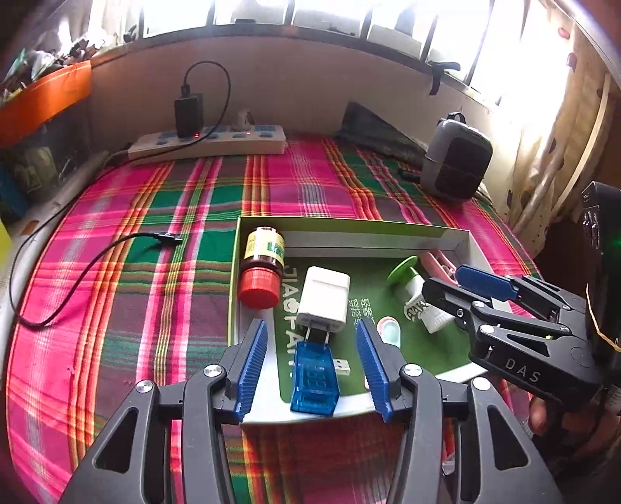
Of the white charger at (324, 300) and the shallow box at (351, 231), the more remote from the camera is the shallow box.
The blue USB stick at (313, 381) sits 10.9 centimetres from the camera.
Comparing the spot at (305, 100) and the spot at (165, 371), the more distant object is the spot at (305, 100).
